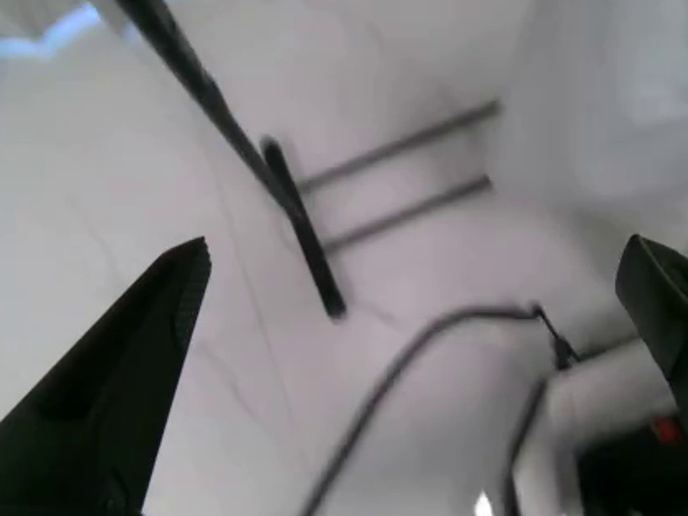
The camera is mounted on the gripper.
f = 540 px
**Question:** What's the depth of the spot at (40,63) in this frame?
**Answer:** 1.271m.

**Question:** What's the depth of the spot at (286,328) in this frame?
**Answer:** 1.064m.

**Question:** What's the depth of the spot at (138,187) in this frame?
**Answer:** 1.172m.

